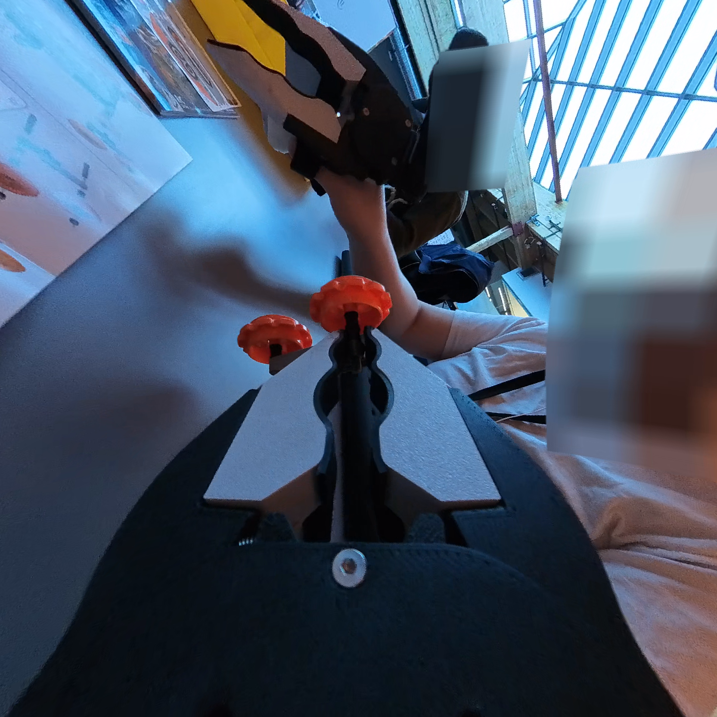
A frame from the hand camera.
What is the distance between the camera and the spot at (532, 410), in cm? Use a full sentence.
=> From the look of it, the spot at (532, 410) is 37.3 cm from the camera.
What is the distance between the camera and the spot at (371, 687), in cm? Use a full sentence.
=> From the look of it, the spot at (371, 687) is 3.9 cm from the camera.
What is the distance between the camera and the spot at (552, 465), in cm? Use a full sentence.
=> From the look of it, the spot at (552, 465) is 32.1 cm from the camera.
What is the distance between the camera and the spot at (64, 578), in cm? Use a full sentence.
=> From the look of it, the spot at (64, 578) is 9.2 cm from the camera.
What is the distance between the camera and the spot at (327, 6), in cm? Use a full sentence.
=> From the look of it, the spot at (327, 6) is 277.5 cm from the camera.
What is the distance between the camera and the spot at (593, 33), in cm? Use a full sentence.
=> From the look of it, the spot at (593, 33) is 485.2 cm from the camera.
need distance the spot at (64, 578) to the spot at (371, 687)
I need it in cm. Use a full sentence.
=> A string stretched from the spot at (64, 578) to the spot at (371, 687) would measure 10.8 cm.
